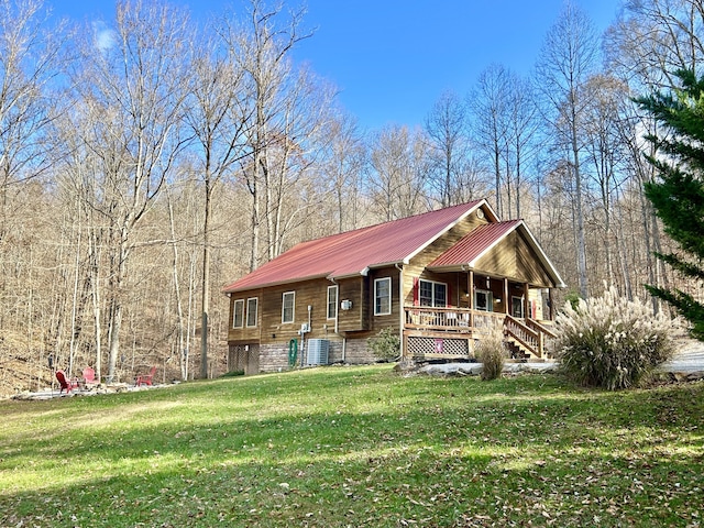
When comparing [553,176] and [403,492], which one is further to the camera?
[553,176]

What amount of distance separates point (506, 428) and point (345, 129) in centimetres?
3150

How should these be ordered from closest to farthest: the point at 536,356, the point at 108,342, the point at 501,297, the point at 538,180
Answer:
the point at 536,356 → the point at 501,297 → the point at 108,342 → the point at 538,180

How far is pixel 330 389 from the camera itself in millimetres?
12430

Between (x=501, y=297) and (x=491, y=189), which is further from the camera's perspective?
(x=491, y=189)

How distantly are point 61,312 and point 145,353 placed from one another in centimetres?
921

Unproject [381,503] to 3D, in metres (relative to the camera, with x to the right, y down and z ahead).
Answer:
(0.29, 2.41, 5.50)

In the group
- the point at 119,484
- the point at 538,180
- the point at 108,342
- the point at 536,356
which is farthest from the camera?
the point at 538,180

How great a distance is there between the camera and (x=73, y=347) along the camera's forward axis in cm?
2259

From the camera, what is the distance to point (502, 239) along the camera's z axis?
20859 millimetres

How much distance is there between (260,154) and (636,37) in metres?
18.7

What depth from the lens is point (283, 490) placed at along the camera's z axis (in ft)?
19.9

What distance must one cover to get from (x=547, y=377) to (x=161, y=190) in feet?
55.6

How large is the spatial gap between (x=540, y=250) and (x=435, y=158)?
15173mm

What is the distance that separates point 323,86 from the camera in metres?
33.5

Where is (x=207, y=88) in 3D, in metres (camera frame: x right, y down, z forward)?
(-6.44, -7.81, 24.33)

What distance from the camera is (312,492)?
5938 mm

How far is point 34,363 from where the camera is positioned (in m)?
24.4

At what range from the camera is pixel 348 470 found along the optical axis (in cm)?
654

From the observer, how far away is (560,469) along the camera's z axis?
6.06 metres

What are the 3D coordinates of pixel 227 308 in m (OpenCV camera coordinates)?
(-9.04, 3.22, 39.56)

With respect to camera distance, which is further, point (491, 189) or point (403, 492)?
point (491, 189)

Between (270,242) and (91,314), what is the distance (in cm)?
1006
